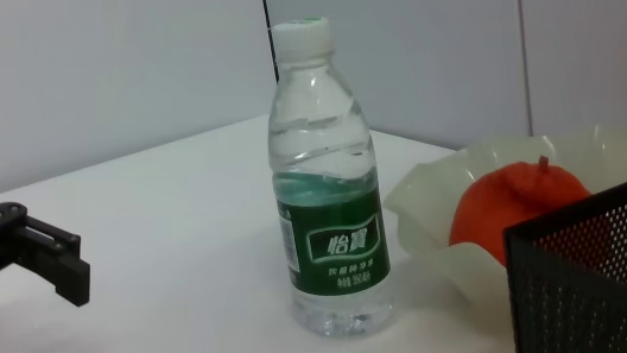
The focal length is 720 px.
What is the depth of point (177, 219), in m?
0.63
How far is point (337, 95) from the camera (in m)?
0.39
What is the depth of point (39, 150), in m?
0.84
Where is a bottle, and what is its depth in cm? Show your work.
Position in the image: (330, 224)
Opposite edges: (301, 20), (348, 335)
Apparent span = sqrt((348 - 301)^2 + (335 - 20)^2) = 318 px
Actual span ≈ 17.6 cm
Depth = focal length * actual span / apparent span = 720 * 17.6 / 318 = 39.8 cm
